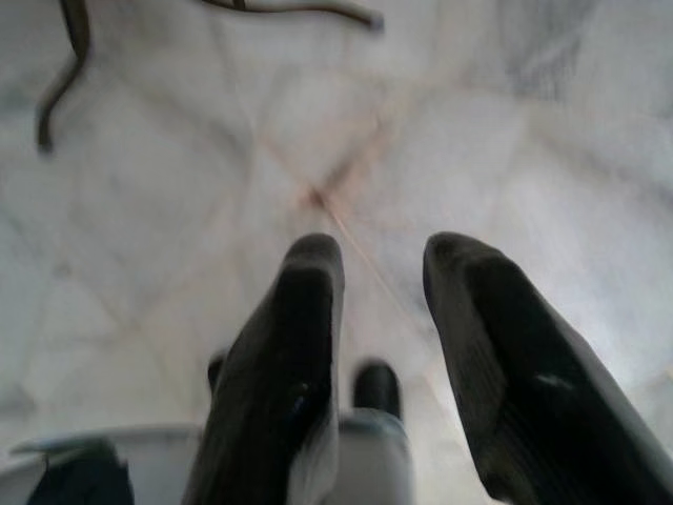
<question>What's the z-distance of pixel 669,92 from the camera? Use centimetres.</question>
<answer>63.9</answer>
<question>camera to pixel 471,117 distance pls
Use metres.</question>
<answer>0.674</answer>
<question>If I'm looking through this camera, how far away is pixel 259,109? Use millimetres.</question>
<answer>745</answer>
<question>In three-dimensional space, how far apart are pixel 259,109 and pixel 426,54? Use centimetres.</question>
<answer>30.0</answer>
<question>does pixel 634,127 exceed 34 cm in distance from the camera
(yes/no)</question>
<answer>yes</answer>
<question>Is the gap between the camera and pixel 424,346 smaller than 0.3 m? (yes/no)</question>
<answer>no</answer>
